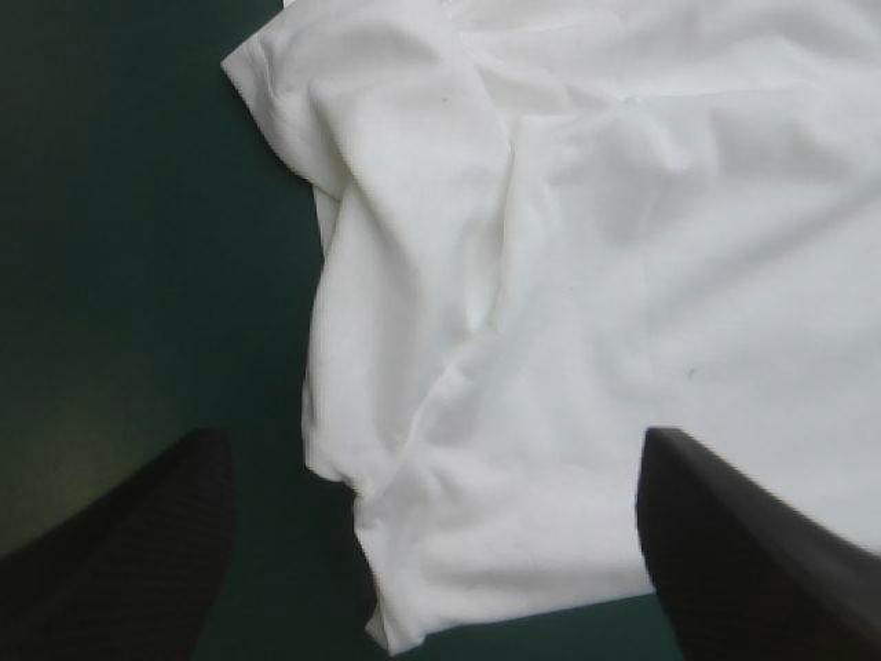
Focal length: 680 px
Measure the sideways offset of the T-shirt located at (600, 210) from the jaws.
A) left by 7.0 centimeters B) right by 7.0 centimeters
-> B
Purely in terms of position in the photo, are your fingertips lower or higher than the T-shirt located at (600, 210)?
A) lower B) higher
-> A
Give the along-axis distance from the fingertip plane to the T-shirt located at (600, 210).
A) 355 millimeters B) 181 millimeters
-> B
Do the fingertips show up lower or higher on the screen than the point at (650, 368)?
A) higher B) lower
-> B
